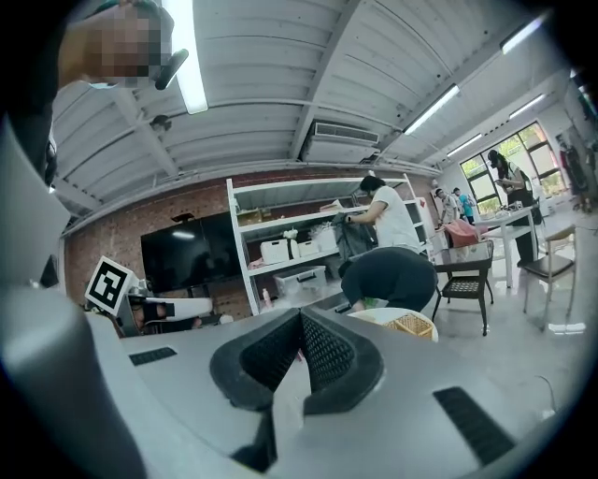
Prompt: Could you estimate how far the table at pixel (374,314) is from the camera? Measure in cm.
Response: Roughly 58.8 centimeters.

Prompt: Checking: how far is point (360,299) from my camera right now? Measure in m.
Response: Maybe 0.849 meters.

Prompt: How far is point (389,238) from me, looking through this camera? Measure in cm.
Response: I'd estimate 113.6 centimeters.

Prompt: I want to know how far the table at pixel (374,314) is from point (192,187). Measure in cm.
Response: Around 268.9 centimeters.

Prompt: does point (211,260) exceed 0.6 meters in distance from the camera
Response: Yes.

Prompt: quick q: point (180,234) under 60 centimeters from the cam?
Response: No.

